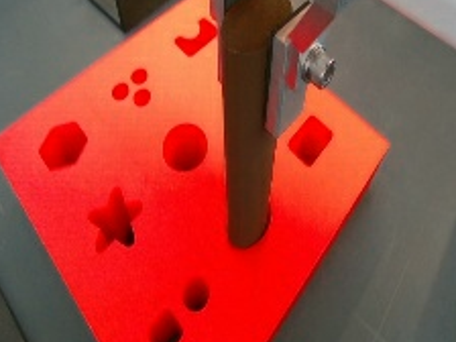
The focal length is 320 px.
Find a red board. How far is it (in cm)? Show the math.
Location: (119, 174)
Edges: (102, 60), (287, 310)
Span in pixels = √((287 - 102)² + (310 - 60)²) = 311 px
Actual span ≈ 22.2 cm
Depth = focal length × actual span / span in pixels = 320 × 22.2 / 311 = 22.8 cm
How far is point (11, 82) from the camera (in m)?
0.342
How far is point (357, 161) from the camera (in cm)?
24.8
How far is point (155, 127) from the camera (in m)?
0.255
